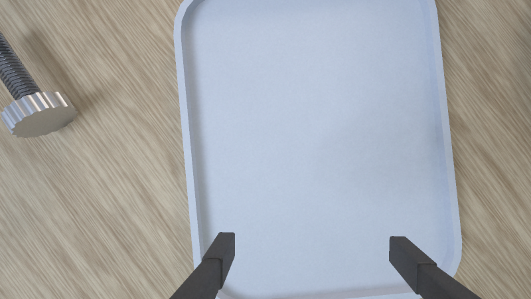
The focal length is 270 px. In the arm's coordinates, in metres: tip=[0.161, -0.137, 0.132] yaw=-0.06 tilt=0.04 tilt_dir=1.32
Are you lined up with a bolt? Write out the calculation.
Bolt: at (32, 107)
Going straight down, the gripper lands at: (299, 205)
Gap right in the image ≈ -0.214 m
Gap up in the image ≈ 0.082 m
Image right, in the arm's axes = (cos(yaw), sin(yaw)) = (cos(-0.06), sin(-0.06)) = (0.998, -0.060)
Image up, in the arm's axes = (-sin(yaw), cos(yaw)) = (0.060, 0.998)
Move = gap right × image right + gap up × image up = -0.214 × (0.998, -0.060) + 0.082 × (0.060, 0.998) = (-0.209, 0.095) m
Goal = tip + move = (0.161, -0.137) + (-0.209, 0.095) = (-0.048, -0.042) m
Length of the move = √((-0.209)² + 0.095²) = 0.230 m
Lined up (within 0.02 m)? 0.230 ≥ 0.02, so no
